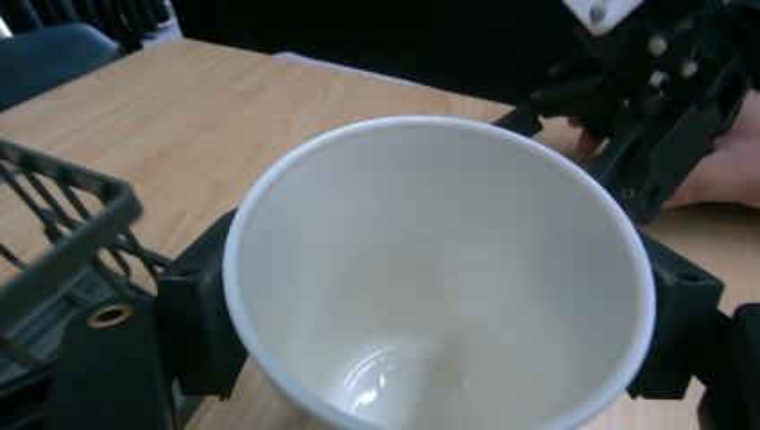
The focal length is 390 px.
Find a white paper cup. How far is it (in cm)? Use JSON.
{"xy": [440, 287], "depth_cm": 11.0}
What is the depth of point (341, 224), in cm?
9.4
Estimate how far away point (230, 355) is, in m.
0.075
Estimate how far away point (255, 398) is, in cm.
17.0
